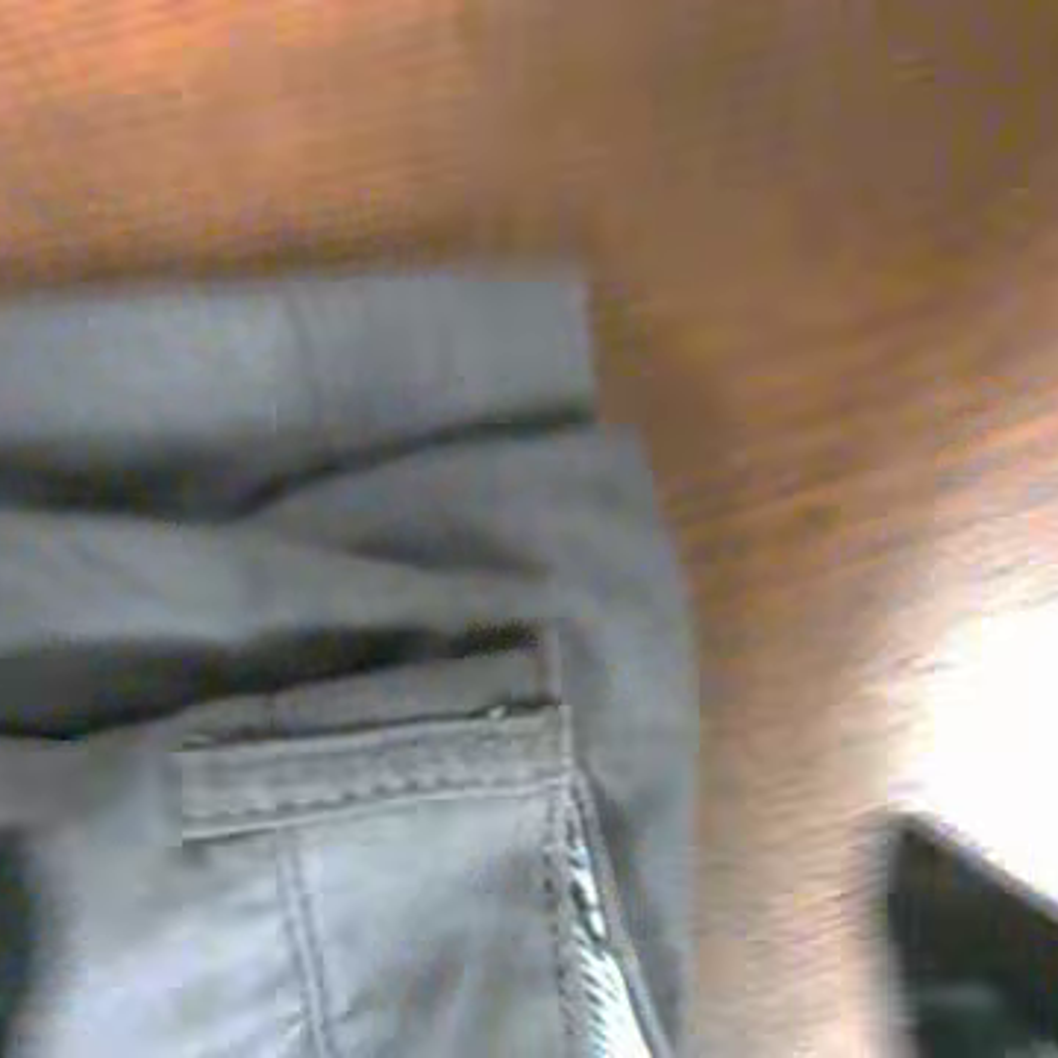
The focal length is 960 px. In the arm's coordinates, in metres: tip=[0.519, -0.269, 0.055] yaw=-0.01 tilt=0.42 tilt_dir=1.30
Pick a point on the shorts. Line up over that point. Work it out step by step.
Shorts: pixel (318, 733)
Going straight down, the gripper lands at: (427, 744)
Offset right in the picture ≈ -0.016 m
Offset up in the picture ≈ 0.001 m
Picture right, in the arm's axes = (cos(yaw), sin(yaw)) = (cos(-0.01), sin(-0.01)) = (1.000, -0.010)
Picture up, in the arm's axes = (-sin(yaw), cos(yaw)) = (0.010, 1.000)
Move = offset right × picture right + offset up × picture up = -0.016 × (1.000, -0.010) + 0.001 × (0.010, 1.000) = (-0.016, 0.001) m
Goal = tip + move = (0.519, -0.269) + (-0.016, 0.001) = (0.503, -0.268) m
Length of the move = √((-0.016)² + 0.001²) = 0.016 m
Lined up before moving (within 0.02 m)? 0.016 < 0.02, so yes
